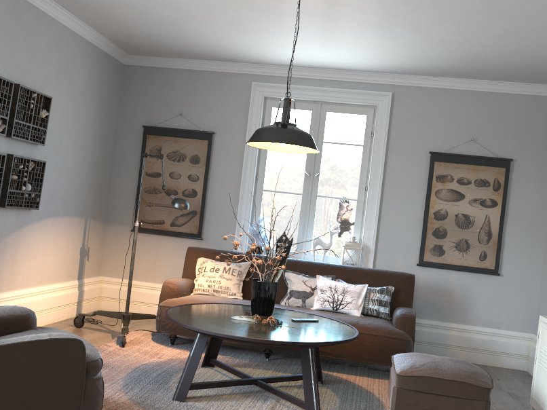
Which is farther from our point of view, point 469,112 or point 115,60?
point 115,60

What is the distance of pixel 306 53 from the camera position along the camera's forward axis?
562cm

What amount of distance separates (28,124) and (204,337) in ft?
7.75

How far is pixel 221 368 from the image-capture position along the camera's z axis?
436 cm

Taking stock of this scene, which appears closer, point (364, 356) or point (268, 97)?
point (364, 356)

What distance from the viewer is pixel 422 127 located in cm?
599

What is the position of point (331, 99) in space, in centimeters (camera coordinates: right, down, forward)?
(59, -107, 614)

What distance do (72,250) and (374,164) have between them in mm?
3089

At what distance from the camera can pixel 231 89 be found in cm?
633

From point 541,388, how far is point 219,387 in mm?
1985

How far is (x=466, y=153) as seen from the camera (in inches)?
232

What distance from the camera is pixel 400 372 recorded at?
3410mm

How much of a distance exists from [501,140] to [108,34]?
3917 mm

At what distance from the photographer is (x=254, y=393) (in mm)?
3978

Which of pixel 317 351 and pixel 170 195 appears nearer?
pixel 317 351

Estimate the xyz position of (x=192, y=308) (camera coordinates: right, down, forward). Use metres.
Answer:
(-0.57, 0.73, 4.24)

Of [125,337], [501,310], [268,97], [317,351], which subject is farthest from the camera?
[268,97]

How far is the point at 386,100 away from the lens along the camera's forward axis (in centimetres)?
604

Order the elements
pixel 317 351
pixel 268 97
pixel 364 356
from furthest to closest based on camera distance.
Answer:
pixel 268 97 > pixel 364 356 > pixel 317 351

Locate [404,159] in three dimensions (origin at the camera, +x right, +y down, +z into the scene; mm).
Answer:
(1312, -457, 6005)

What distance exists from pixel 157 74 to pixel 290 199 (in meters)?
1.97

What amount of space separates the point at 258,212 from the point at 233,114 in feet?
3.46

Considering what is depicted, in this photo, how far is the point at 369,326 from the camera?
15.6 ft
